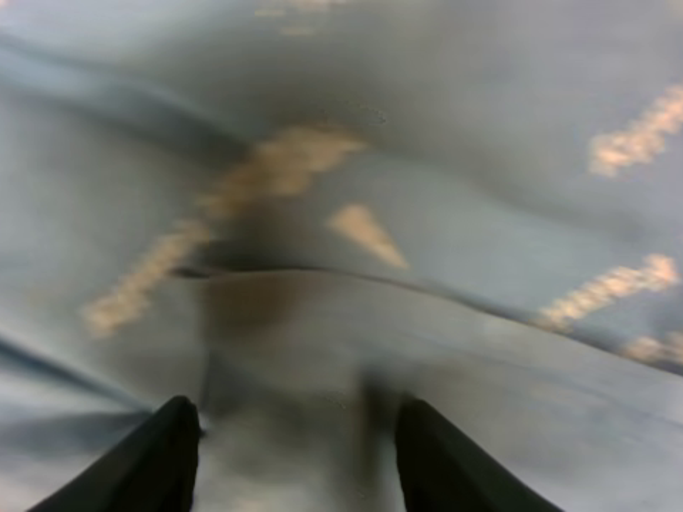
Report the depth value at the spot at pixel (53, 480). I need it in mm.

Roughly 109 millimeters from the viewpoint.

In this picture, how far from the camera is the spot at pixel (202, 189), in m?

It's roughly 0.10 meters from the lens.

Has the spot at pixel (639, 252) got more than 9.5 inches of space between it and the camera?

Nope

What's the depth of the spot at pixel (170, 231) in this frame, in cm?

Somewhere near 10 centimeters.

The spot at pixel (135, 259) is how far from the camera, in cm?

10 centimeters from the camera.

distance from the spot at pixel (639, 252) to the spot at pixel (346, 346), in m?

Around 0.08 meters.

